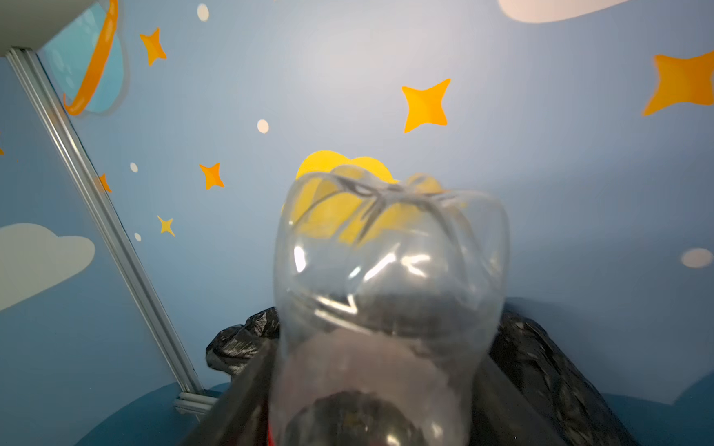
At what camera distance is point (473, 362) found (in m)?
0.086

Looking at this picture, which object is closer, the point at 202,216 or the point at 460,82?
the point at 460,82

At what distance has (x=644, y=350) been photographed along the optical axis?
395mm

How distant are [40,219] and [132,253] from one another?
0.532 ft

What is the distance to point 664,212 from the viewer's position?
1.036 ft

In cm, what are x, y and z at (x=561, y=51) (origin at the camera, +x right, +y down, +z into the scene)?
(21.9, -17.3, 28.2)

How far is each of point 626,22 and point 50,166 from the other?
3.067 ft

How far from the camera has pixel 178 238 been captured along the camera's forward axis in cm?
58.9

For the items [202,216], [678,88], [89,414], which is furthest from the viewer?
[89,414]

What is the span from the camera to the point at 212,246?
0.568 meters

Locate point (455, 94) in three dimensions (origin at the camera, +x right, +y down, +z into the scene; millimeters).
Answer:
(122, -148, 328)

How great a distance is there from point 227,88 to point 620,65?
49.5 cm

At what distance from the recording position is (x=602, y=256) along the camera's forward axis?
1.168 ft

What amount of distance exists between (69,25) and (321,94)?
0.468 m

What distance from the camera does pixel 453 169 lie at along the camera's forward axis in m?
0.368

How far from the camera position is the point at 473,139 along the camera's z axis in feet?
1.130

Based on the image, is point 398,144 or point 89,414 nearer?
point 398,144

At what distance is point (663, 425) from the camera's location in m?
0.431

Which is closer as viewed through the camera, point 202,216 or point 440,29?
point 440,29

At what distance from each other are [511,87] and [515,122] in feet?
0.128

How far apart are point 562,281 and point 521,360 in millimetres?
147

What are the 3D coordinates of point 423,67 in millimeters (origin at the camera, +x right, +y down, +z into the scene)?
(82, -180, 326)

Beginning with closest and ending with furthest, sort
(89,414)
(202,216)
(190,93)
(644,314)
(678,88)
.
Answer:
1. (678,88)
2. (644,314)
3. (190,93)
4. (202,216)
5. (89,414)
